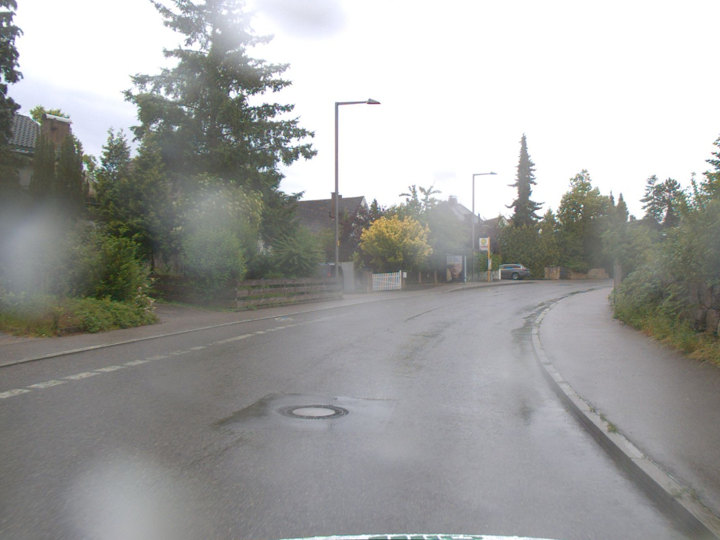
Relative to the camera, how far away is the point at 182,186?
27912mm

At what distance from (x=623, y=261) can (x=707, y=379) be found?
42.2 ft

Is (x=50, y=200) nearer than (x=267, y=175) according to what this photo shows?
Yes

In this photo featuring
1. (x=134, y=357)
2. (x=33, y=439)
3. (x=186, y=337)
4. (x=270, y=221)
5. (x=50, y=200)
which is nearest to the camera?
(x=33, y=439)

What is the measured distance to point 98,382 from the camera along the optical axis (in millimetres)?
9156

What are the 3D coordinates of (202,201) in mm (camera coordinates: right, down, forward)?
(-5557, -2301, 25832)

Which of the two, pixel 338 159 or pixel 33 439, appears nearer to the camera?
pixel 33 439

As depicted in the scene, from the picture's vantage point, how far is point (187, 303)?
22.6 meters

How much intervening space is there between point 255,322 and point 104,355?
22.7ft

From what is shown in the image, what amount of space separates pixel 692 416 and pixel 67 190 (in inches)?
990

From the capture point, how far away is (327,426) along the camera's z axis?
6868 millimetres

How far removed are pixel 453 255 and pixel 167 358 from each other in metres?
41.7

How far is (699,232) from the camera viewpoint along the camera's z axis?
1217 cm

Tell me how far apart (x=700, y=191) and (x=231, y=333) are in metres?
9.55

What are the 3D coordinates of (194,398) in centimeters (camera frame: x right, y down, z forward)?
(-183, 135, 812)

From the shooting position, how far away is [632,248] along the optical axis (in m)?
22.0

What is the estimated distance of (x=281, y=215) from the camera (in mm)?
29547

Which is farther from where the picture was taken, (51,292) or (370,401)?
(51,292)

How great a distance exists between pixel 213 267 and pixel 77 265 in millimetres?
5425

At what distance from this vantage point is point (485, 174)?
56.4 metres

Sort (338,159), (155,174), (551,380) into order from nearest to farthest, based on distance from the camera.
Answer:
(551,380), (155,174), (338,159)

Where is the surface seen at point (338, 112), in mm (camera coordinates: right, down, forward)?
(-937, -6529, 31626)

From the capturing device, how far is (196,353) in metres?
12.2
